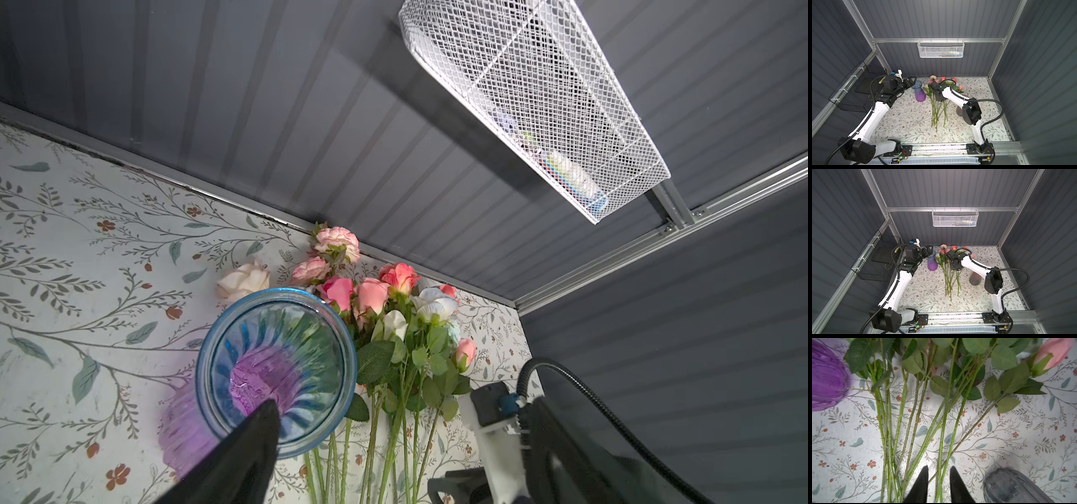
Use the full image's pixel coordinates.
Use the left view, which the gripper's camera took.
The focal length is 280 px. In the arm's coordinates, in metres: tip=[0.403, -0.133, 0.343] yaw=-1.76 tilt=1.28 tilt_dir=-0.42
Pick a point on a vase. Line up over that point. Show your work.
Vase: pixel (280, 349)
Spot straight below the gripper: (207, 494)
Offset right in the image ≈ -0.010 m, ignoring height (the point only appears right of the landing spot because of the viewpoint)
Offset up in the image ≈ 0.077 m
Image right, in the arm's axes = (cos(yaw), sin(yaw)) = (cos(-1.76), sin(-1.76)) = (-0.188, -0.982)
Image up, in the arm's axes = (-sin(yaw), cos(yaw)) = (0.982, -0.188)
Move = offset right · image right + offset up · image up = -0.010 · (-0.188, -0.982) + 0.077 · (0.982, -0.188) = (0.077, -0.005) m
New position = tip + move = (0.403, -0.133) + (0.077, -0.005) = (0.480, -0.138) m
Distance to move = √(0.077² + (-0.005)²) = 0.077 m
Lined up before moving (within 0.02 m)? 0.077 ≥ 0.02, so no
